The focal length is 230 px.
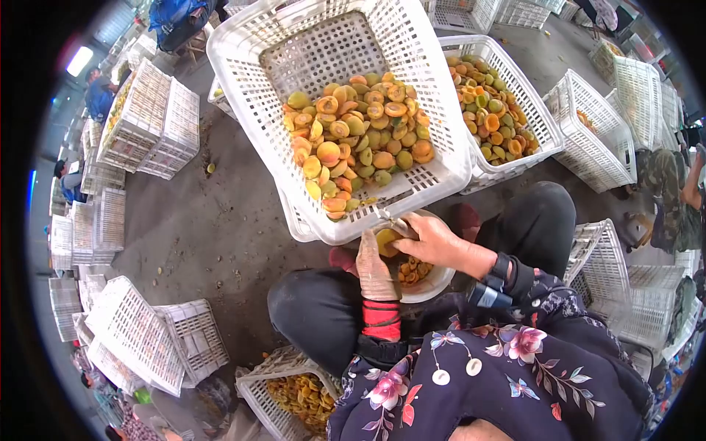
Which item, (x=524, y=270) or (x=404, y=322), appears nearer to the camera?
(x=524, y=270)

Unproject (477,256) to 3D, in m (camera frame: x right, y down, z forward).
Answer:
(0.151, 0.042, 0.305)

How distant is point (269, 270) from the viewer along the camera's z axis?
83.1 cm

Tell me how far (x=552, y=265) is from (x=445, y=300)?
227mm

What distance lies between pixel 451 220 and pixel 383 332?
55.0 centimetres

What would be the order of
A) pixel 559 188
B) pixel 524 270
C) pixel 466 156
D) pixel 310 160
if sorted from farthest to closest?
pixel 310 160 → pixel 466 156 → pixel 559 188 → pixel 524 270

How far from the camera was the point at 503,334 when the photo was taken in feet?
0.883

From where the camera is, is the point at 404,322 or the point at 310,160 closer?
the point at 404,322

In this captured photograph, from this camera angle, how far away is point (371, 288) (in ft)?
1.159

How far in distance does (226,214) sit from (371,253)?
2.712ft

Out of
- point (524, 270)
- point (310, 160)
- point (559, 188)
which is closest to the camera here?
point (524, 270)

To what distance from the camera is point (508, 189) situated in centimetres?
77.8

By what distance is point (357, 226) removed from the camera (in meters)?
0.497

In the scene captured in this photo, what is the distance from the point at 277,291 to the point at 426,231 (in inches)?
10.26

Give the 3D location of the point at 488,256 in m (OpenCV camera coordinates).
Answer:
(0.172, 0.043, 0.307)

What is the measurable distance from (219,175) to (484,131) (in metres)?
1.129

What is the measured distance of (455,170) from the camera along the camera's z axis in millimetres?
488

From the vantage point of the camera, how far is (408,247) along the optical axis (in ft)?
1.170

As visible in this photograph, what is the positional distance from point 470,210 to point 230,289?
1.023 metres

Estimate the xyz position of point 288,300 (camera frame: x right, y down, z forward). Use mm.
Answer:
(-136, 115, 327)

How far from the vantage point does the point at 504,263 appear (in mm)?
292

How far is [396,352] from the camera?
334 millimetres

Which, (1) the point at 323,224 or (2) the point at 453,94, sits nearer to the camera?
(2) the point at 453,94
